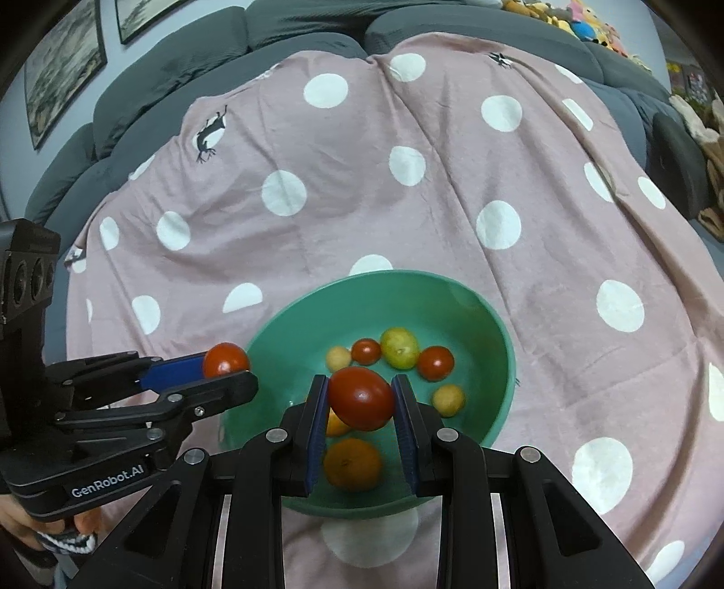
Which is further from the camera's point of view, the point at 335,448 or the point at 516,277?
the point at 516,277

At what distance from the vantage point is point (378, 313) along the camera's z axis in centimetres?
27.5

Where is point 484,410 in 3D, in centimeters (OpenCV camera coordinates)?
(9.2, 7.4, 18.3)

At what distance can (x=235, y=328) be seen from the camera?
1.227 ft

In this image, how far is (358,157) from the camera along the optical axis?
1.235 feet

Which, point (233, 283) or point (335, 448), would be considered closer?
point (335, 448)

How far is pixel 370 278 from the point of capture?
0.847 feet

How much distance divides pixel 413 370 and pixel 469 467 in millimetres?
193

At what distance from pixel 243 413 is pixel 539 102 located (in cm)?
56.8

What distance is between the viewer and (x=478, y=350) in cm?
21.0

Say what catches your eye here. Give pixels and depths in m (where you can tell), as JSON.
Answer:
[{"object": "grey sofa", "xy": [172, 59]}, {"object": "green bowl", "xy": [493, 317], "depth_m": 0.174}, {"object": "darker red tomato", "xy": [361, 398], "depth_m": 0.107}]

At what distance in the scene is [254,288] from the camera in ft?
1.400

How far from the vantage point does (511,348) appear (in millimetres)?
151

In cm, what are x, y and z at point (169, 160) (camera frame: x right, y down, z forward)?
(-33.2, -26.1, 34.7)

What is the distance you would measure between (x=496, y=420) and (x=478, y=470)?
73 millimetres

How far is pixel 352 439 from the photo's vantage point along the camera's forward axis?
0.186 meters

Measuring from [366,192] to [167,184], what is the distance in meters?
0.343

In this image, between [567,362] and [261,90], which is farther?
[261,90]
